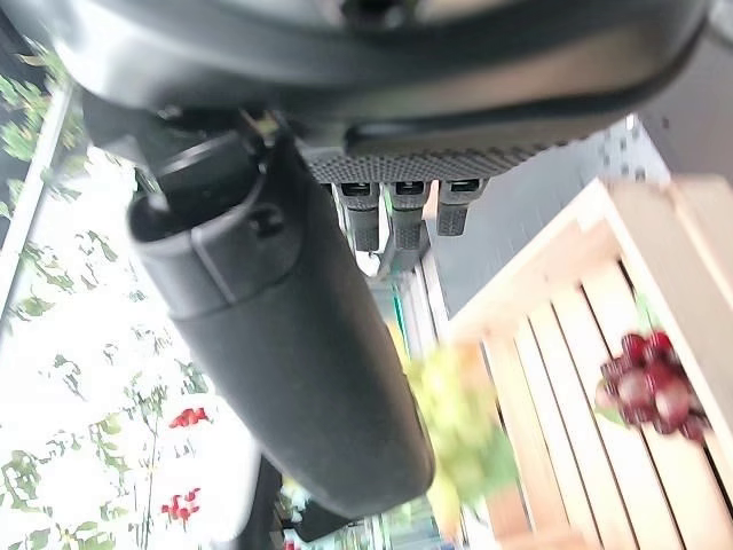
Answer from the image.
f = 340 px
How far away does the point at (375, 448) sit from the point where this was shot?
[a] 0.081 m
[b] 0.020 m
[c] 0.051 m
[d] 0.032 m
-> a
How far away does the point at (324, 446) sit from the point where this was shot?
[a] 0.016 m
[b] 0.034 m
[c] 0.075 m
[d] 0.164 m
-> c
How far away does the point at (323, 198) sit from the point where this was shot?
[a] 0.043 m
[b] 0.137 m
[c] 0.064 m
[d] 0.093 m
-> c
